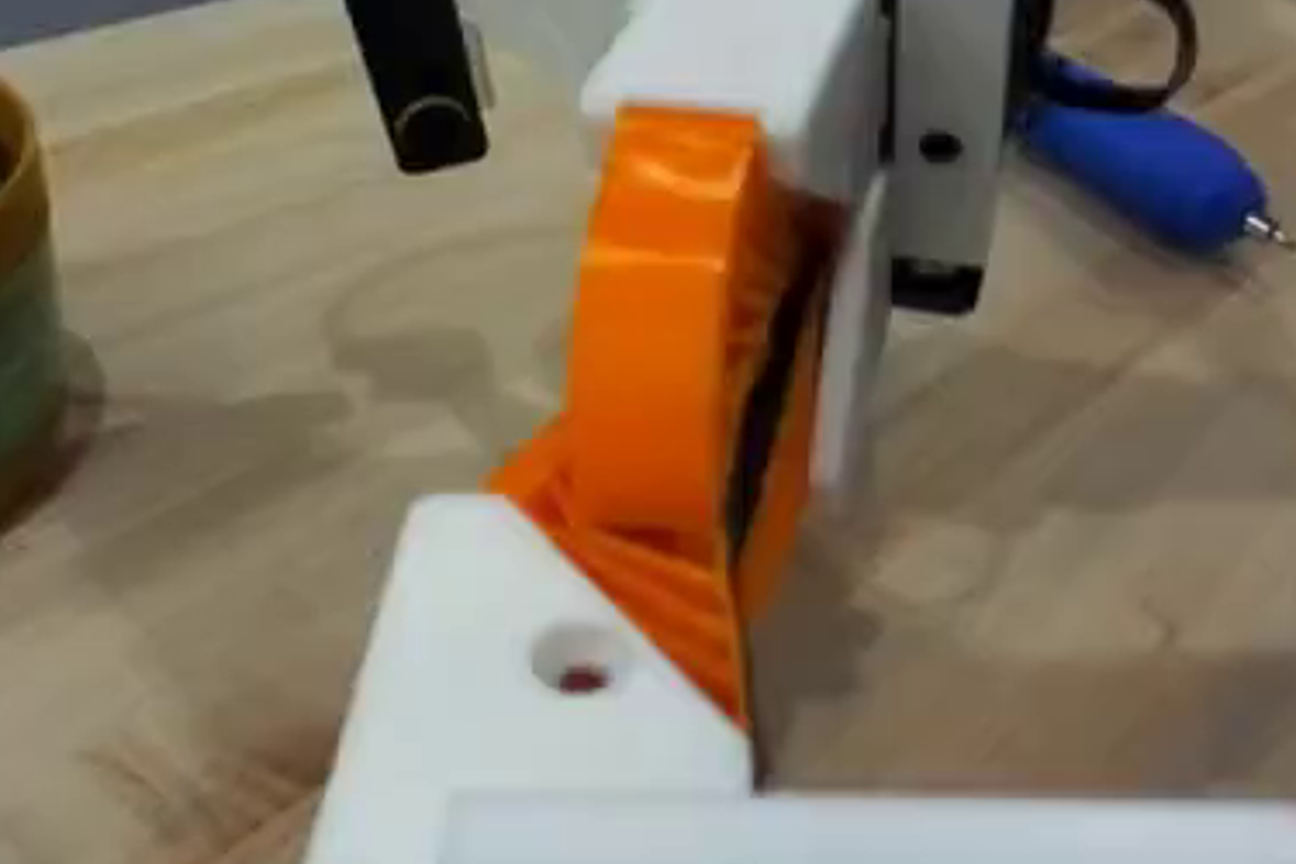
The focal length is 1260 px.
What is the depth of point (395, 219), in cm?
49.5
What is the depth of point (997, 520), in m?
0.405
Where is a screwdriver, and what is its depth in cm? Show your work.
Location: (1149, 164)
Endpoints: (1134, 222), (1200, 126)
Size in the image = √((1200 - 1134)² + (222 - 126)²) = 116 px
Real size ≈ 4.8 cm
Distance from the camera = focal length × real size / size in the image = 1260 × 4.8 / 116 = 52.1 cm
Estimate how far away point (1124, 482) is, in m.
0.428
